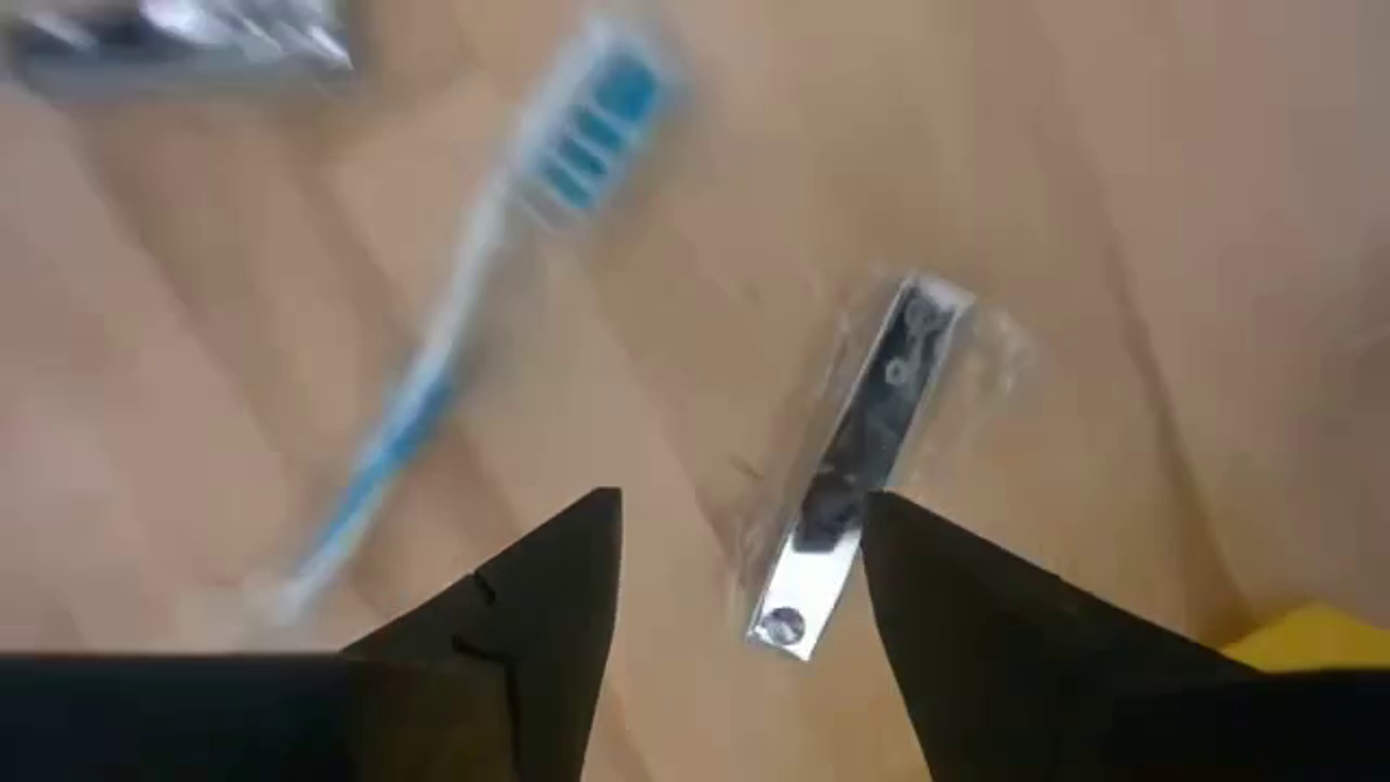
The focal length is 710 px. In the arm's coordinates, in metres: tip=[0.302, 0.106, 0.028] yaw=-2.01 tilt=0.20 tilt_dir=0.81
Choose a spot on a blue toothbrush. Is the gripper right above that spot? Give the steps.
Blue toothbrush: at (411, 411)
Spot straight below the gripper: (776, 434)
Error right in the image ≈ -0.079 m
Error up in the image ≈ 0.001 m
Image right, in the arm's axes = (cos(yaw), sin(yaw)) = (cos(-2.01), sin(-2.01)) = (-0.425, -0.905)
Image up, in the arm's axes = (-sin(yaw), cos(yaw)) = (0.905, -0.425)
Move = error right · image right + error up · image up = -0.079 · (-0.425, -0.905) + 0.001 · (0.905, -0.425) = (0.034, 0.071) m
New position = tip + move = (0.302, 0.106) + (0.034, 0.071) = (0.336, 0.177) m
Length of the move = √(0.034² + 0.071²) = 0.079 m
Lined up (within 0.02 m)? 0.079 ≥ 0.02, so no
